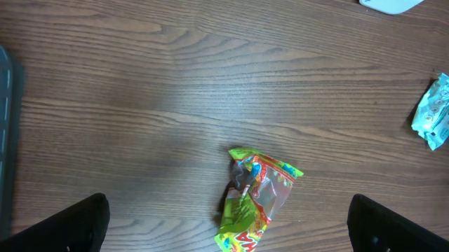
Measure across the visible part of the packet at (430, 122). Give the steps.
Real size ~ 11.3 cm
Edge pixels: (430, 87), (430, 148)
Size in pixels = 148 - 87 = 61 px
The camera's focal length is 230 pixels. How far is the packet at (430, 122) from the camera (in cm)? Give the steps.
Depth = focal length * real size / size in pixels = 230 * 11.3 / 61 = 42.6 cm
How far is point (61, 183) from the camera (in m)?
0.310
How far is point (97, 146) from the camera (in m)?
0.316
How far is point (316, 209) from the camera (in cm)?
39.2
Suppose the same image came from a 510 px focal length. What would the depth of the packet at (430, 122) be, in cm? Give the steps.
Depth = focal length * real size / size in pixels = 510 * 11.3 / 61 = 94.5 cm
